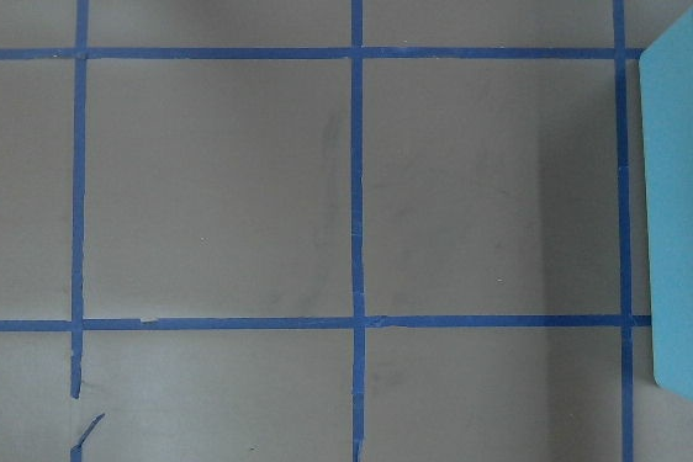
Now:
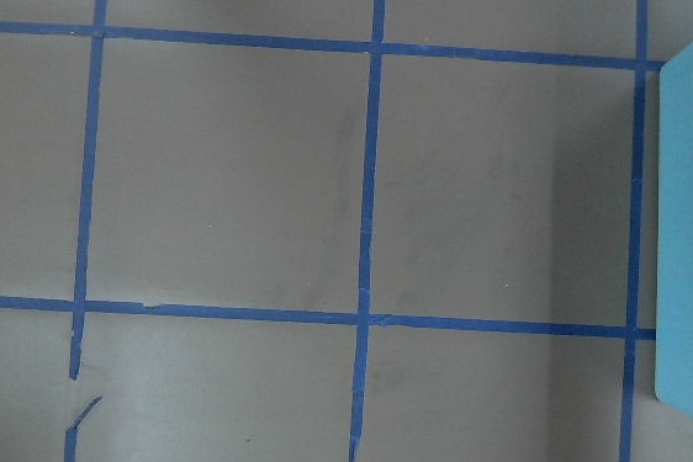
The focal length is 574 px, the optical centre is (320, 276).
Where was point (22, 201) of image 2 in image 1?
[15, 225]
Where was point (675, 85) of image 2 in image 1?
[655, 72]
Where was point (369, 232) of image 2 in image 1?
[360, 235]
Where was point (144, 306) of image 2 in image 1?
[142, 321]
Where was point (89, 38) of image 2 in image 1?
[72, 60]
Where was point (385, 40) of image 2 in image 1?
[365, 44]
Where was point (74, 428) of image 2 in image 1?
[79, 446]
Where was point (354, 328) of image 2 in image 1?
[351, 331]
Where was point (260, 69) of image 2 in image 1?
[243, 81]
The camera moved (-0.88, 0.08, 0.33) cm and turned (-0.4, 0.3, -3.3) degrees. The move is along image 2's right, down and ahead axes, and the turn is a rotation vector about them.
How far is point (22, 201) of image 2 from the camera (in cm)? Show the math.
In image 1: (15, 225)
Lens distortion: small
Without the rotation = (15, 225) rotated by (0.4, -0.3, 3.3) degrees = (14, 203)
Parallax in x = 14 - 22 = -8 px, too small to triangulate
Estimated depth ≈ 49.8 cm
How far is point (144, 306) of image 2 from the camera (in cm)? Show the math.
In image 1: (142, 321)
Lens distortion: small
Without the rotation = (142, 321) rotated by (0.4, -0.3, 3.3) degrees = (137, 307)
Parallax in x = 137 - 144 = -7 px, too small to triangulate
Estimated depth ≈ 49.9 cm
